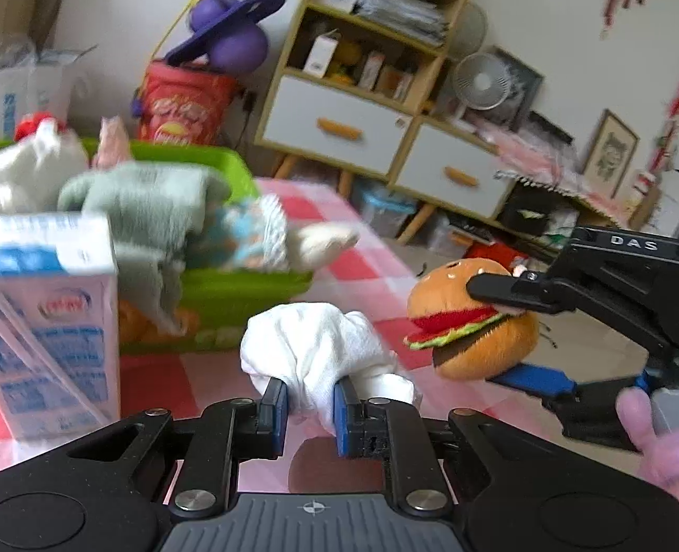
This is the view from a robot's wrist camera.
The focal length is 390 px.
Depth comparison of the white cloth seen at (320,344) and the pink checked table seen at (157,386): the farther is the pink checked table.
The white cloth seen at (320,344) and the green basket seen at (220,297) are 9 centimetres apart.
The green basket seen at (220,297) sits 20 centimetres from the camera.
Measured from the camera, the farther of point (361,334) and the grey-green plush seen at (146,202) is the grey-green plush seen at (146,202).
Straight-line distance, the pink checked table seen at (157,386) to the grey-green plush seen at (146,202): 10 centimetres.
